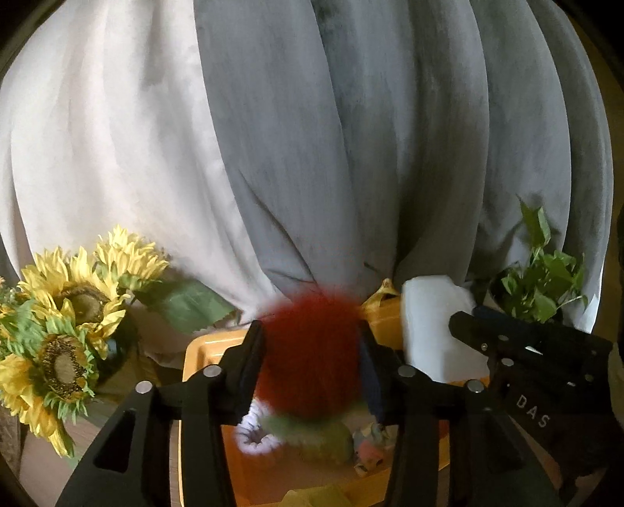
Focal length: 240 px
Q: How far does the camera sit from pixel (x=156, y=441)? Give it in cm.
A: 4.4 centimetres.
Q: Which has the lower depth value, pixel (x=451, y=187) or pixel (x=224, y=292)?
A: Pixel (x=451, y=187).
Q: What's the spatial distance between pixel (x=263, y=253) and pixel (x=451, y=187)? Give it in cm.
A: 26.4 centimetres.
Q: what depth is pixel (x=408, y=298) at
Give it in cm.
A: 16.1 centimetres.
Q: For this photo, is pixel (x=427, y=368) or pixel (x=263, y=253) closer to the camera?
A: Pixel (x=427, y=368).
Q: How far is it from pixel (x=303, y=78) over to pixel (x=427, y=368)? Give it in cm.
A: 25.4 centimetres.
